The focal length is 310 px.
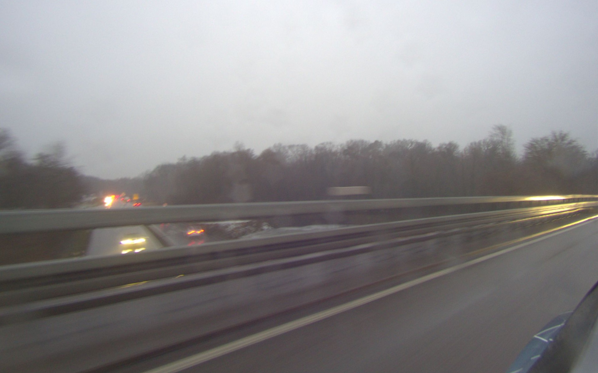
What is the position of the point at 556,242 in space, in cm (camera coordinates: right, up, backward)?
(713, -150, -868)

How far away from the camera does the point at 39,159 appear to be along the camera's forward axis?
4163cm

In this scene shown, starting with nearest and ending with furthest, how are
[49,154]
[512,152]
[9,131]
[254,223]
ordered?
[254,223] → [512,152] → [49,154] → [9,131]

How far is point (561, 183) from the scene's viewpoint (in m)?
30.0

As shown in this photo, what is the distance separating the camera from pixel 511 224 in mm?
11846

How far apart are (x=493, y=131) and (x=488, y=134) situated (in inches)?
22.0

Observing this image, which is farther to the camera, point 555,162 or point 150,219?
point 555,162

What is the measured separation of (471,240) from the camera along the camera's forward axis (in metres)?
8.56

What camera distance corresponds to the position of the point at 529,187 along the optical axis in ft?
77.0

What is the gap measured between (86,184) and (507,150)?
50723 mm

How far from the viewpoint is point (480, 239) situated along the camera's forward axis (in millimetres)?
8488

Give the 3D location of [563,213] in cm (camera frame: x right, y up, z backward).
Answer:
(1362, -133, -1612)

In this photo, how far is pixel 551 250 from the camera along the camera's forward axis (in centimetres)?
765

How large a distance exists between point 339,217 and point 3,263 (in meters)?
31.1

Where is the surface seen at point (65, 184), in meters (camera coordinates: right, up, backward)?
(-38.73, 0.35, -50.78)

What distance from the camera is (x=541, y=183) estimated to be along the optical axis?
23.8 meters

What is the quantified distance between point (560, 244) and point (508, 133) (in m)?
24.3

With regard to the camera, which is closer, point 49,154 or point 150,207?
point 150,207

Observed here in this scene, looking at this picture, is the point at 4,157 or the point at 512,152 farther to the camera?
the point at 4,157

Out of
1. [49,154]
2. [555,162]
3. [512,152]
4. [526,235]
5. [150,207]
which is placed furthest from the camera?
[49,154]

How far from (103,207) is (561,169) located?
4132cm

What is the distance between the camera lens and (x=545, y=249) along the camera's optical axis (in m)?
7.66

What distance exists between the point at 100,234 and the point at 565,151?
39.8 metres
